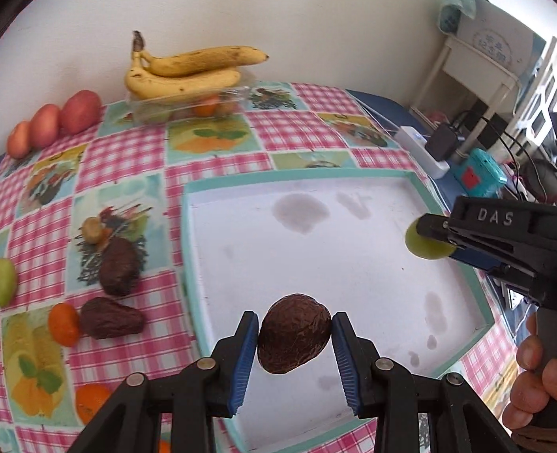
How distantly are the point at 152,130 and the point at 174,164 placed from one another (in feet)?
0.329

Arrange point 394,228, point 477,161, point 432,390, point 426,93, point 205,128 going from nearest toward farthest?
1. point 432,390
2. point 394,228
3. point 205,128
4. point 477,161
5. point 426,93

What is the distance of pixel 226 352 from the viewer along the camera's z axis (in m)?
0.081

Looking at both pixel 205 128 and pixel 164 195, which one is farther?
pixel 205 128

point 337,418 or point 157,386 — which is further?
point 337,418

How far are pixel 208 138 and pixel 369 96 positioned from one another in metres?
0.443

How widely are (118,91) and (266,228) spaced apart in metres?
0.411

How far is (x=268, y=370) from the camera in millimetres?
112

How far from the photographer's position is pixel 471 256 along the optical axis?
0.145 m

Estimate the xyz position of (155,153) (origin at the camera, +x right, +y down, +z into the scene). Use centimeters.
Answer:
(-15.1, -9.4, 26.3)

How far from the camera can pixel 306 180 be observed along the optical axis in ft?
0.848

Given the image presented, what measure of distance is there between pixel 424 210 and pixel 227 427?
12.79 inches

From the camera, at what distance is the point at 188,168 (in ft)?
0.841

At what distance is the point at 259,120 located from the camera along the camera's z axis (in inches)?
13.39

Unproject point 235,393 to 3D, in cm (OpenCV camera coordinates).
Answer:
(-1.5, 5.4, 6.5)

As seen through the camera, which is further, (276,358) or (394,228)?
(394,228)

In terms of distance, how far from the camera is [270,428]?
0.131 metres

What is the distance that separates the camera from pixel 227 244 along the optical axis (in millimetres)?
214

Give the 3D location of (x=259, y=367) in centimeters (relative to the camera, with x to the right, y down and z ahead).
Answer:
(-1.6, 10.4, 15.8)

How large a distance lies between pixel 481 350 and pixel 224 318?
0.986 feet

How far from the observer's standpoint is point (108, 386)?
0.124 meters

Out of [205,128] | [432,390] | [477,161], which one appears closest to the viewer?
[432,390]

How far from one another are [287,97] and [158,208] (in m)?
0.323
